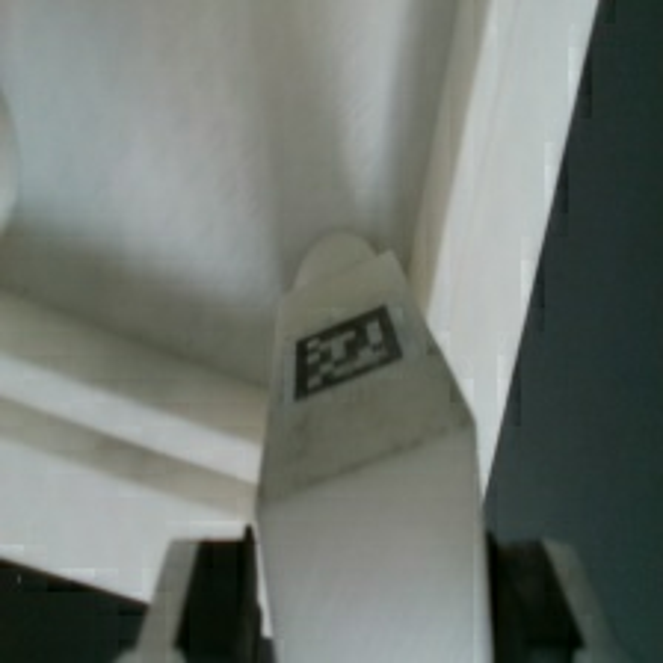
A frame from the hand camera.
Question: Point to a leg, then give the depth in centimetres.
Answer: (362,445), 6.7 cm

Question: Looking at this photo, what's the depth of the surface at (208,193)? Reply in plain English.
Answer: The surface at (208,193) has a depth from the camera of 13.9 cm.

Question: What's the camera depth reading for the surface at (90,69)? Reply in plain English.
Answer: By my estimate, the surface at (90,69) is 13.0 cm from the camera.

